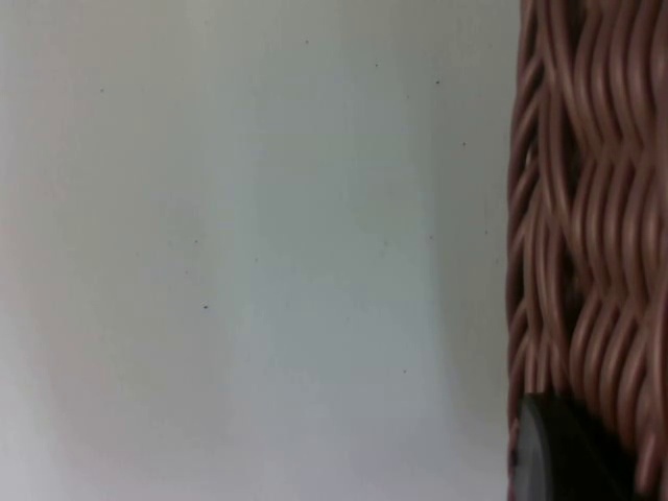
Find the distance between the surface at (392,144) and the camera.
28.1 cm
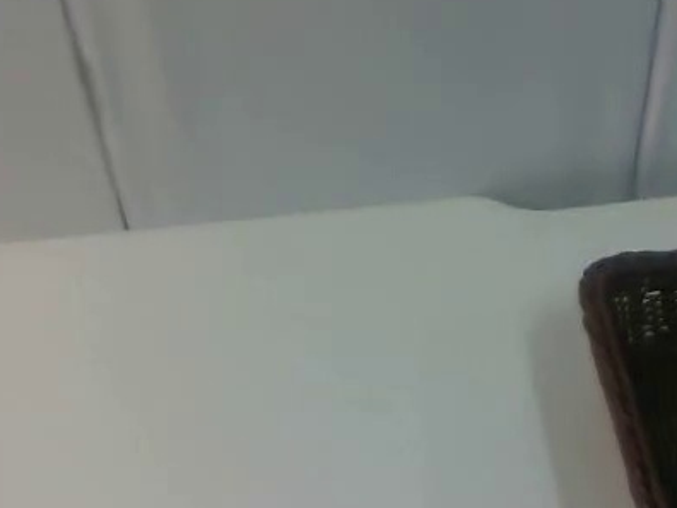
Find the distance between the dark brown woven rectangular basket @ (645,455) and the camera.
52.0 cm
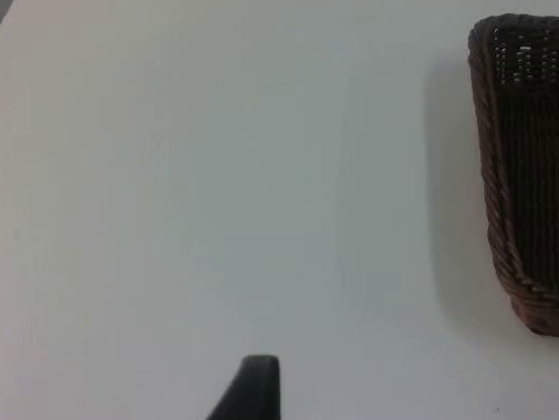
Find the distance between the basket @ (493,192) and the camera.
44.0 cm
